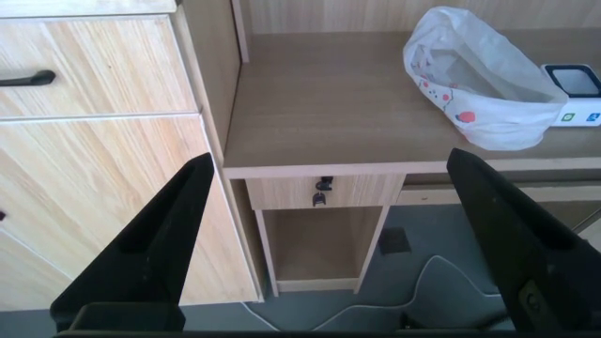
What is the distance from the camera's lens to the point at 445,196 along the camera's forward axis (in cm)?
62.2

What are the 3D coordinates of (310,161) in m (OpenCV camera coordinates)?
(0.016, -0.029, 0.518)

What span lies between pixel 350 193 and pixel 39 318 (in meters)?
1.13

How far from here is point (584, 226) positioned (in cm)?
75.6

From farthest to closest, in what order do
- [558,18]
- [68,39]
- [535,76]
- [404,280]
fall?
[404,280] > [558,18] > [535,76] > [68,39]

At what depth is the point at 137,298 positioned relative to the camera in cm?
7.5

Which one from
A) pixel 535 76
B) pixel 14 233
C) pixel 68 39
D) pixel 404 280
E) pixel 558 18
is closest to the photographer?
pixel 68 39

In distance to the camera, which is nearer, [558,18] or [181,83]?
[181,83]

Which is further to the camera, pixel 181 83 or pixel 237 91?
pixel 237 91

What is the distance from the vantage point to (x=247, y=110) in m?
0.60

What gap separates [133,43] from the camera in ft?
1.13

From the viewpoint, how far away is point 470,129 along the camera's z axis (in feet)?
1.73

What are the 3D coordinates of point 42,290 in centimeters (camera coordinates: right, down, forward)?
(-70.8, 30.2, 83.4)

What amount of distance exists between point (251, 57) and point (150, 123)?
36.6 cm

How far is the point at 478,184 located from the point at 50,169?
59.9 cm

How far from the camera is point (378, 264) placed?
3.734 feet

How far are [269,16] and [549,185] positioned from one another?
0.72 meters

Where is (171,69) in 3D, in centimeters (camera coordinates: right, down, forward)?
(-15.9, -13.4, 37.1)

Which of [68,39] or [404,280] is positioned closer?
[68,39]

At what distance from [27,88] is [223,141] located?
26.1 centimetres

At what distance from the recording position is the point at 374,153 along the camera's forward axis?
1.741ft

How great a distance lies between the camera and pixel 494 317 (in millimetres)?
1034

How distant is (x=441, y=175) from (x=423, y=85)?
175mm
